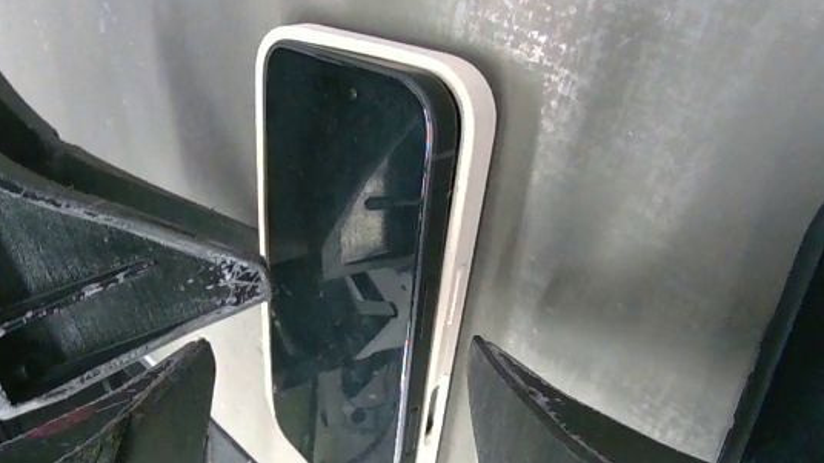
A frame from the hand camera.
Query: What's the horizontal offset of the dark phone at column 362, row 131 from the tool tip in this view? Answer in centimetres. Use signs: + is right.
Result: 0.5
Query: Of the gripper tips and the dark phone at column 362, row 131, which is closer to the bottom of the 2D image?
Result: the gripper tips
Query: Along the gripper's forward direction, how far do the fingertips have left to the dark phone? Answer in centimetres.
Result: 3.9
